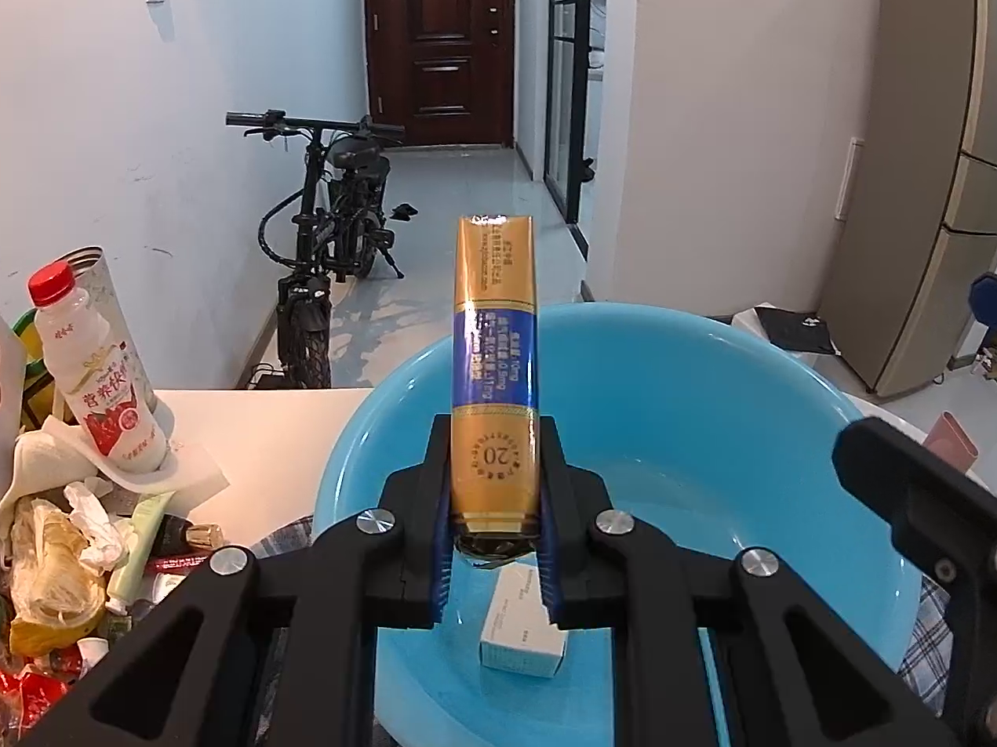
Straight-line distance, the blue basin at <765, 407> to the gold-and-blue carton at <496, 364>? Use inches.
The actual distance between the blue basin at <765, 407> and the gold-and-blue carton at <496, 364> is close to 10 inches.

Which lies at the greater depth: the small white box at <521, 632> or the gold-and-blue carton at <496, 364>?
Ranking the small white box at <521, 632> and the gold-and-blue carton at <496, 364> by depth, the farther comes out as the small white box.

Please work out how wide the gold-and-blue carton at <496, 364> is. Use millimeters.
The gold-and-blue carton at <496, 364> has a width of 18 millimeters.

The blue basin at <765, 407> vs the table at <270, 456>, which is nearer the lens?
Of the blue basin at <765, 407> and the table at <270, 456>, the shallower in depth is the blue basin.

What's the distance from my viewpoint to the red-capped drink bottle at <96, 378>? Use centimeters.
The range from the camera to the red-capped drink bottle at <96, 378> is 26 centimeters.

